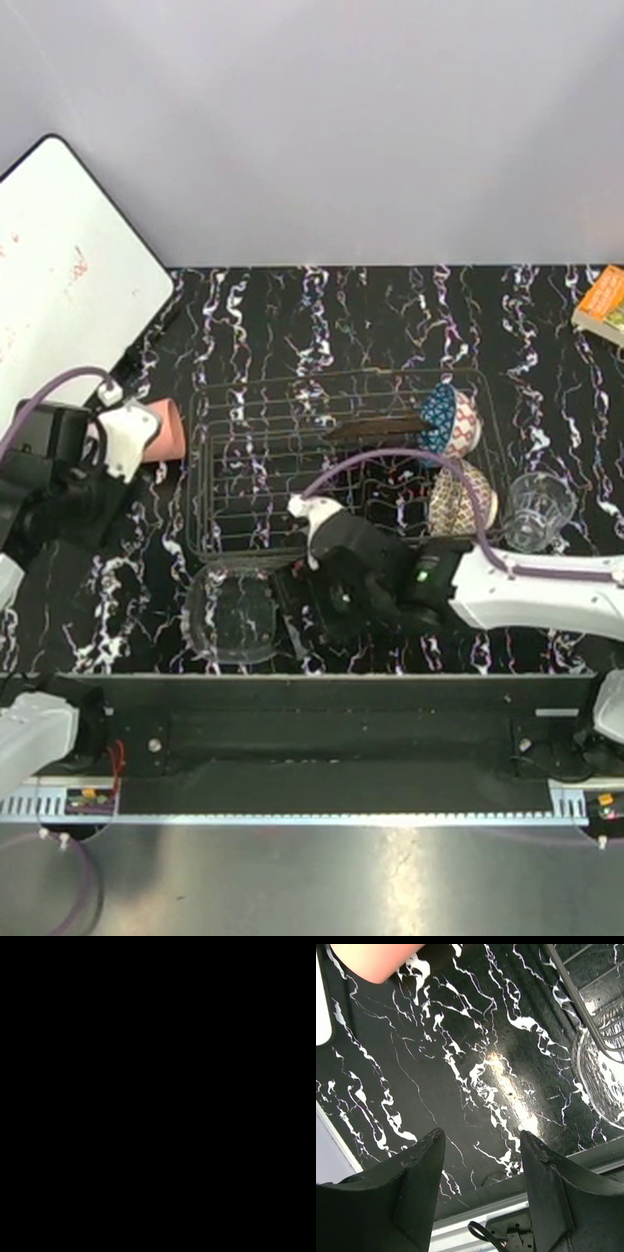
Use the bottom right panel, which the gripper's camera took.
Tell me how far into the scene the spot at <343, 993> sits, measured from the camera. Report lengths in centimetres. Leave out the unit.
33.0
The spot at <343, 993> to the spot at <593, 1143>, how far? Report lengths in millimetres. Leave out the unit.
370
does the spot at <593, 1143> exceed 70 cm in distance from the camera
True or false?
false
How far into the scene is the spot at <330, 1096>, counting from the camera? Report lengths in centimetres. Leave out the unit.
37.9
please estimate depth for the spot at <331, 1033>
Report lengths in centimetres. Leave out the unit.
32.5
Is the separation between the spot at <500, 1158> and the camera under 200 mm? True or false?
false
